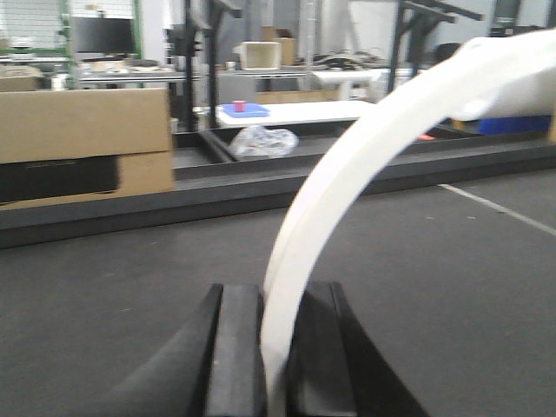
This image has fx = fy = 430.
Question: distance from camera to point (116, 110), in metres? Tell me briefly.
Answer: The camera is 0.925 m from point (116, 110).

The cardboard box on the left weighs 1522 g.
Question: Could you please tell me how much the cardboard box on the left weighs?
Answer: The cardboard box on the left weighs 1522 g.

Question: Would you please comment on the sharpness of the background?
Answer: Somewhat soft and grainy.

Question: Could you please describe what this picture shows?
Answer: A curved white object arches across the foreground over a dark grey surface with a raised dark edge, with a cardboard box on the left and a cluttered indoor workspace behind.

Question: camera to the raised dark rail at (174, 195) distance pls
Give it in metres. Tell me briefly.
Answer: Looks like 0.952 m.

